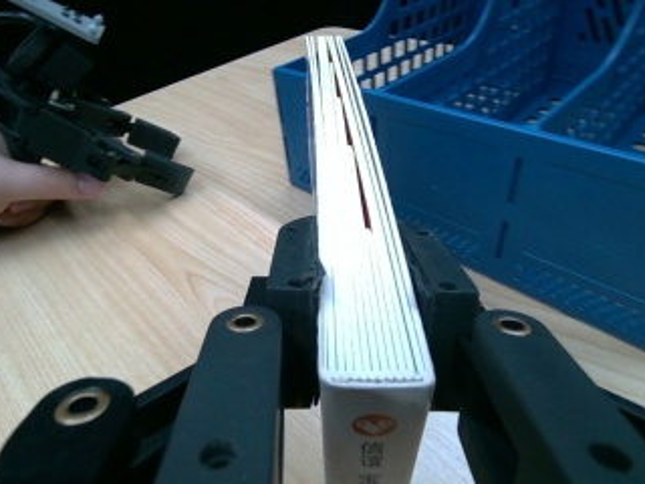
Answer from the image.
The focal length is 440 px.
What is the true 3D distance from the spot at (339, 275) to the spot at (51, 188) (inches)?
11.1
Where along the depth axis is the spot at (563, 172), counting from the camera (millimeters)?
185
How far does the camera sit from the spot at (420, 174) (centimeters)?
24.0
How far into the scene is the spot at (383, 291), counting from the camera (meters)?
0.082
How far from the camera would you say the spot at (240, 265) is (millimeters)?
273
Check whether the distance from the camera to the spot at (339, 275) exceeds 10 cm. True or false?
False
